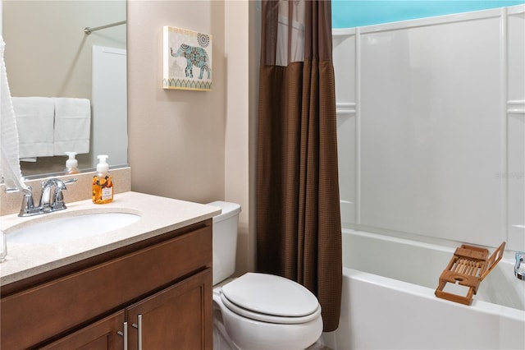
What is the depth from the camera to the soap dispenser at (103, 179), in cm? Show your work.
Edges: (102, 154), (102, 204)
Actual span parallel to the image plane ≈ 19.4 cm
Span in the image = 204 − 154 = 50 px
Focal length ≈ 400 px
Depth = focal length × actual span ÷ span in the image = 400 × 19.4 ÷ 50 = 155.2 cm
